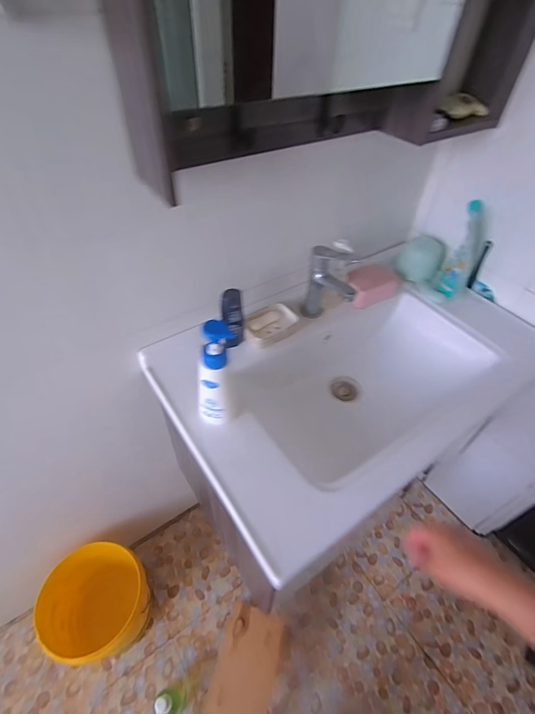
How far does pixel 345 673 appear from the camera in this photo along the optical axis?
105.8cm

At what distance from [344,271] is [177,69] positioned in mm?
1191

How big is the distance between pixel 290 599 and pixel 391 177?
50.06 inches

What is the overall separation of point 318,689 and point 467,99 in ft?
5.016

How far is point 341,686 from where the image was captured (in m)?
1.039

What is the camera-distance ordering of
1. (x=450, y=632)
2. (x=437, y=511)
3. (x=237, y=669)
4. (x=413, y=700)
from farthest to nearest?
1. (x=437, y=511)
2. (x=450, y=632)
3. (x=413, y=700)
4. (x=237, y=669)

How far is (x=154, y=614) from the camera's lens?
113.6 cm

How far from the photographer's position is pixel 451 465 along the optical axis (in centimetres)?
125.2

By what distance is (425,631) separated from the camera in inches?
44.43

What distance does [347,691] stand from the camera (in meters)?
1.032

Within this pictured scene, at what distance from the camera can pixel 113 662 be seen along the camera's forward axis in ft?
3.447

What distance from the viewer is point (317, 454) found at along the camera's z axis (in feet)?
2.700

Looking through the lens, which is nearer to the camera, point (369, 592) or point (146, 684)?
point (146, 684)

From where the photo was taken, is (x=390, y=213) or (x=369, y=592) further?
(x=369, y=592)

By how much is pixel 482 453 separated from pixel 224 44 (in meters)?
1.748

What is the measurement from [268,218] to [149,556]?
114.0 cm

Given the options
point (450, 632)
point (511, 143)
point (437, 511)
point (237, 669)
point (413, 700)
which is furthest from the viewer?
point (437, 511)

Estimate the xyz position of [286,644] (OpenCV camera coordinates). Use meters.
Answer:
(0.059, 0.868, 1.109)

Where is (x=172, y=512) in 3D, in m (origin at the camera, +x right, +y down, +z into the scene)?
(-0.354, 0.577, 1.369)

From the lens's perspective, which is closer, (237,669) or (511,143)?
(511,143)

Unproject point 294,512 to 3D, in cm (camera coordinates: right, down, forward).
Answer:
(4.3, 24.3, 57.6)

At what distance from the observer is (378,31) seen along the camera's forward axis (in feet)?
2.704

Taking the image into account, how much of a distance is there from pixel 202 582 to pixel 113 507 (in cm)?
42.0
